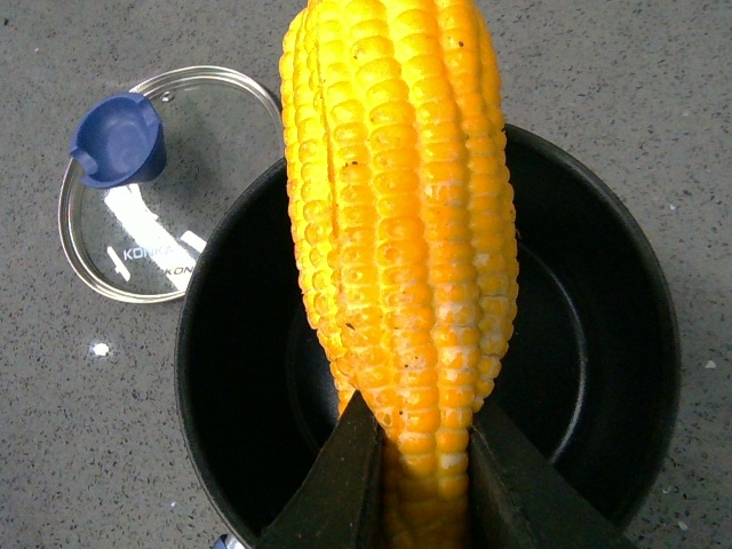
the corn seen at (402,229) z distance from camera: 8.0 cm
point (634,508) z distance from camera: 13.4 cm
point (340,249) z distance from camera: 8.4 cm
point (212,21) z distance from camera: 32.9 cm
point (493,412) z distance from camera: 8.3 cm
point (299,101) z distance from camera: 9.6 cm
